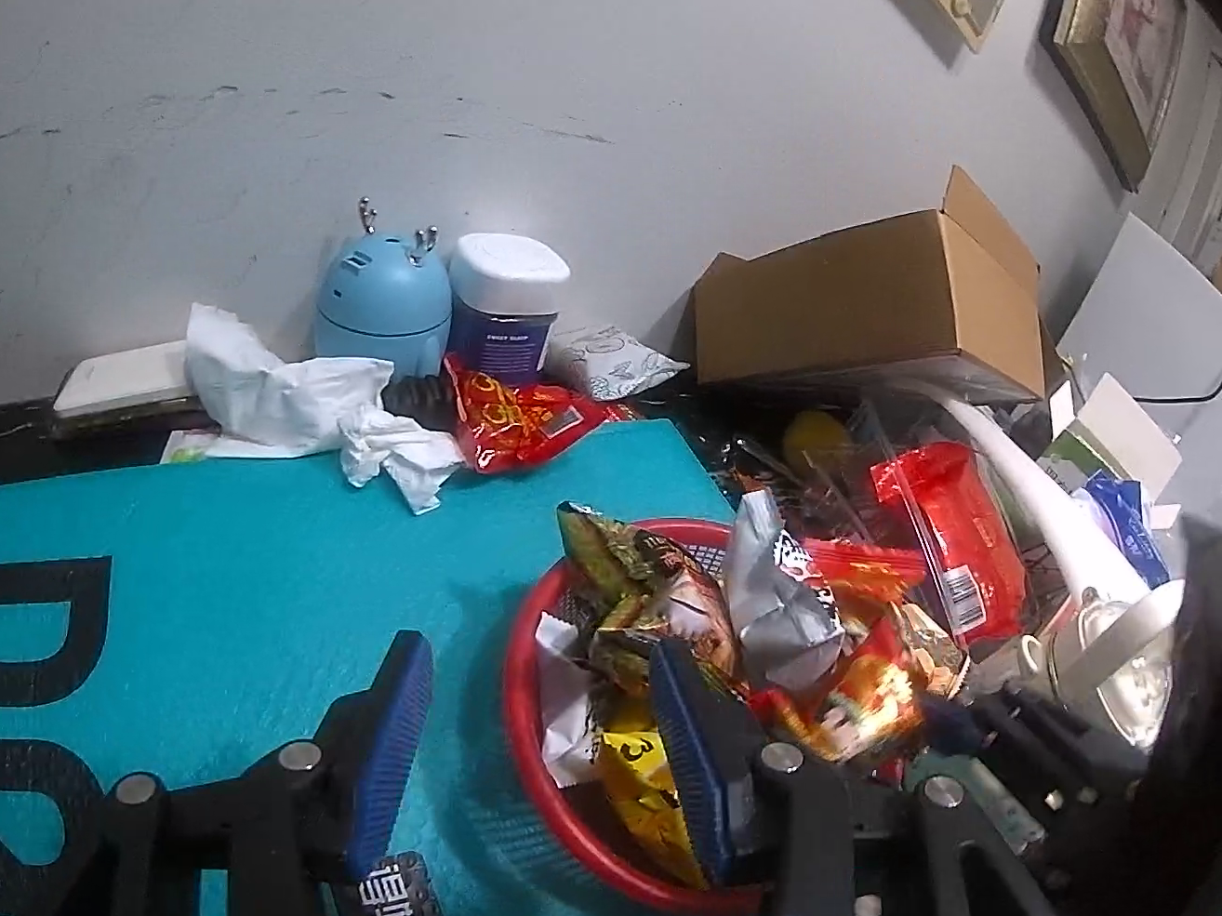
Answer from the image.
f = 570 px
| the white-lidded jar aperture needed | 66 mm |
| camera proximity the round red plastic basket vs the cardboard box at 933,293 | the round red plastic basket |
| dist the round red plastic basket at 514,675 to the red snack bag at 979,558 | 311 mm |
